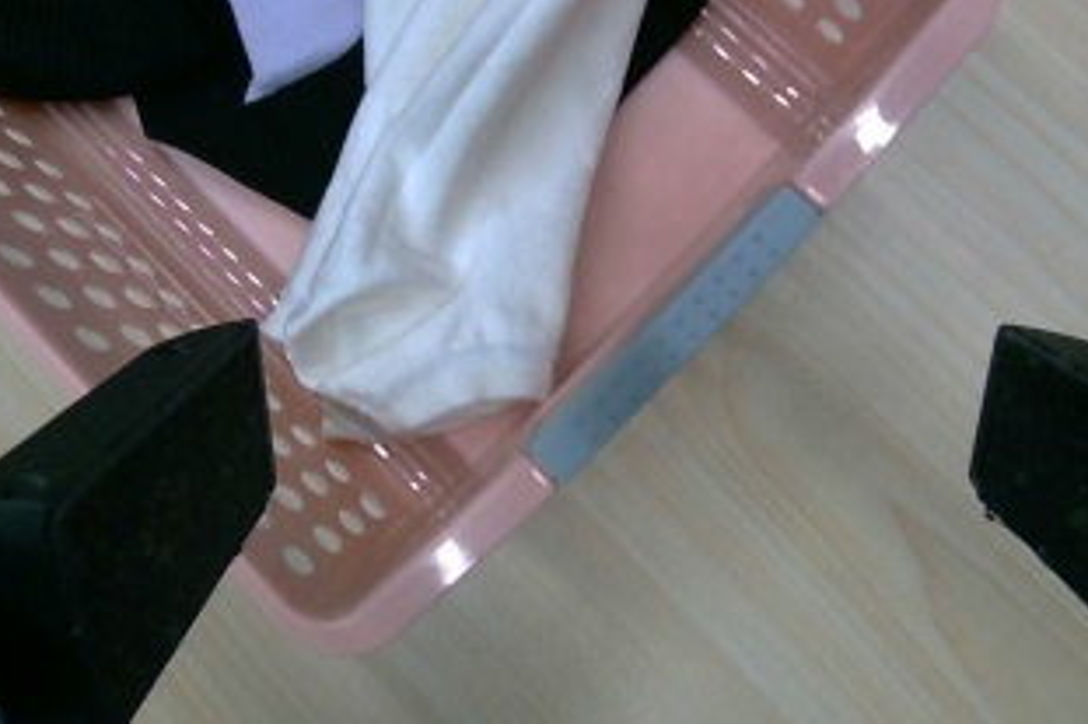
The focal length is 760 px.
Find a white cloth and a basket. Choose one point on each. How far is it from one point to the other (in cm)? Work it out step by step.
White cloth: pixel (418, 316), depth ~ 22.1 cm
Basket: pixel (117, 246), depth ~ 23.2 cm
Difference across the image ~ 9.7 cm
Depth difference = 23.2 - 22.1 = 1.1 cm
Total distance = sqrt(difference across the image**2 + depth difference**2) = sqrt(9.7**2 + 1.1**2) = 9.8 cm
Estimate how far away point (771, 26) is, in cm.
23.4
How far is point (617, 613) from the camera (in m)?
0.24
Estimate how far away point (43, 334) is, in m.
0.17
